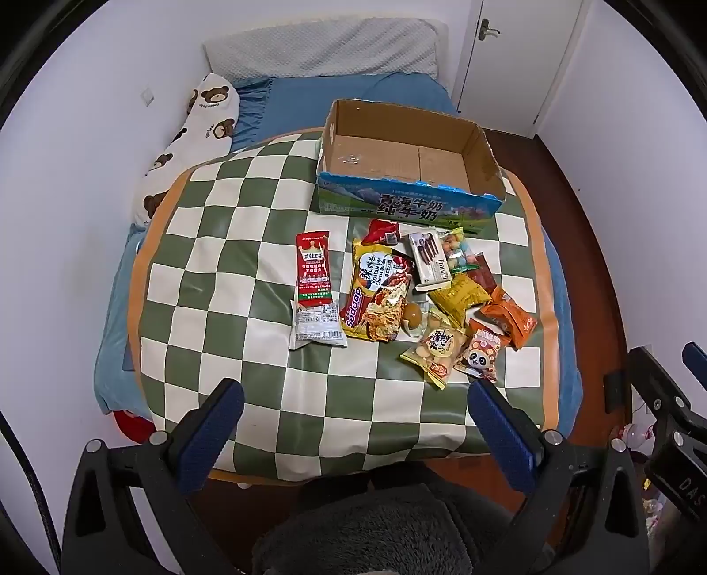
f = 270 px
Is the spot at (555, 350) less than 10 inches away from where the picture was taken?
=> no
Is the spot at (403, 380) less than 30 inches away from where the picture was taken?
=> yes
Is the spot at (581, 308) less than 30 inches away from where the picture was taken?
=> no
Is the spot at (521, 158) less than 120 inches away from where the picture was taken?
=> yes
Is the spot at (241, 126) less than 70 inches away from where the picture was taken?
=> yes
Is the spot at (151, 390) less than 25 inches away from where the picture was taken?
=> yes
